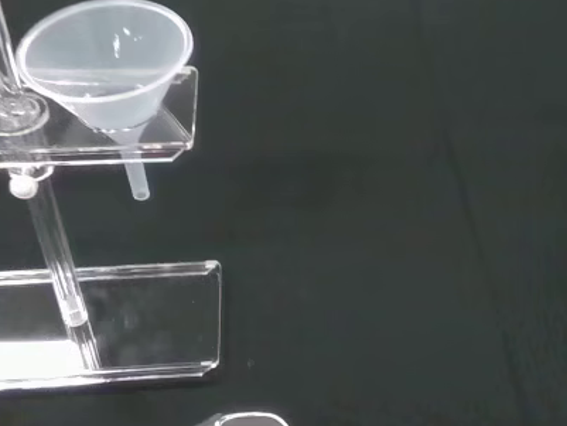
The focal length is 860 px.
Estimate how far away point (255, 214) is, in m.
0.686
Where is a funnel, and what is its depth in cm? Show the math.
Pixel: (106, 64)
Endpoints: (81, 121), (183, 20)
Span in pixels = sqrt((183 - 81)**2 + (121 - 20)**2) = 144 px
Physical span ~ 7.7 cm
Depth = focal length * physical span / span in pixels = 860 * 7.7 / 144 = 46.0 cm
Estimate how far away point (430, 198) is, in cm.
70.1
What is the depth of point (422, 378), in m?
0.572
